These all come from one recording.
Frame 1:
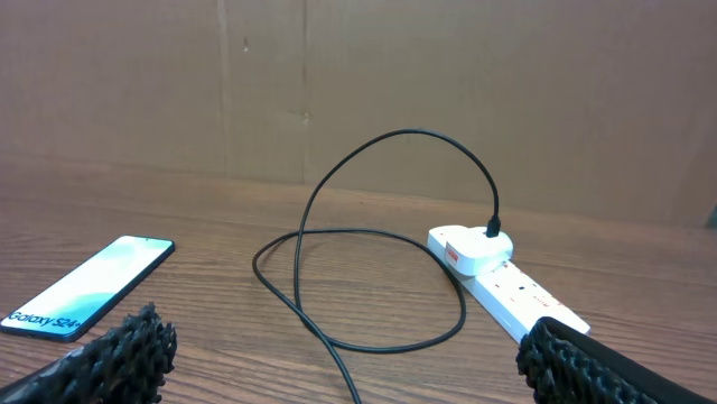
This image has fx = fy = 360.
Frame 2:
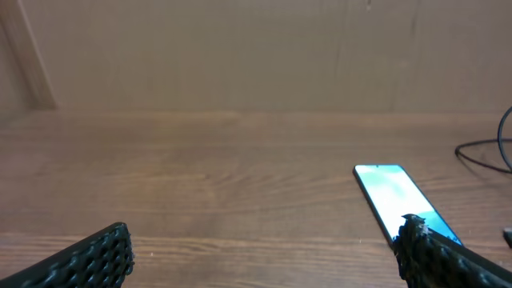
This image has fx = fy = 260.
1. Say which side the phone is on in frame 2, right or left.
right
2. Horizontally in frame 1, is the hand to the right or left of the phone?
right
